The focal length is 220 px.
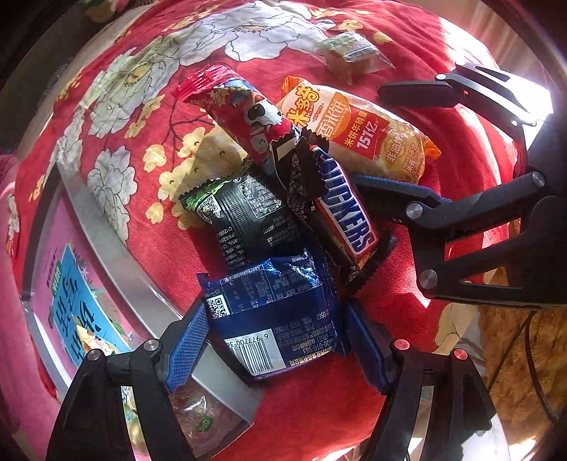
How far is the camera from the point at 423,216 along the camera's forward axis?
0.224 ft

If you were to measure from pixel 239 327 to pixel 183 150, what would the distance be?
0.11 meters

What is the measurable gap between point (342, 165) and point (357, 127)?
22mm

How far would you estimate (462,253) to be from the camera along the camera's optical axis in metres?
0.10

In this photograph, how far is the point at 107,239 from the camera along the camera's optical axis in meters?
0.12

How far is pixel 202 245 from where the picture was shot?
118 millimetres

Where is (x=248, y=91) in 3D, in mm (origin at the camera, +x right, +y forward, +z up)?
(-14, 84, 71)

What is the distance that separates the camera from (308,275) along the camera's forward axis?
0.297 feet

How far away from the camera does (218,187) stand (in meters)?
0.10

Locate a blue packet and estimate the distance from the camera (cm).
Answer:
(272, 319), 9.0 cm

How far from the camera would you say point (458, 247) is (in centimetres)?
9.8

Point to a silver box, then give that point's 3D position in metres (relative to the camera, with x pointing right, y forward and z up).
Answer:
(113,255), at (-0.109, 0.113, -0.008)

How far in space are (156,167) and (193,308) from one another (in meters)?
0.10

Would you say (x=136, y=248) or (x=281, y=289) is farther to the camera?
(x=136, y=248)

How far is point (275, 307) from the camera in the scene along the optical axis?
0.295ft

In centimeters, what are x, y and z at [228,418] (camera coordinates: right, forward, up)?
(-2.7, 8.8, -9.4)

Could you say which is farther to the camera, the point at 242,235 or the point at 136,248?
the point at 136,248

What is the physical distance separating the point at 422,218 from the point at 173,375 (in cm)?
10.8

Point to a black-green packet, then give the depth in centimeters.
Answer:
(244, 216), 9.9 centimeters

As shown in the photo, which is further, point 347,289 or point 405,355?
point 347,289

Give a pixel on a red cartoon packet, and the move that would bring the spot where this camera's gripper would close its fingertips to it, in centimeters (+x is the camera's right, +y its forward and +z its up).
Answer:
(247, 114), offset (-1.4, -4.2, 9.5)
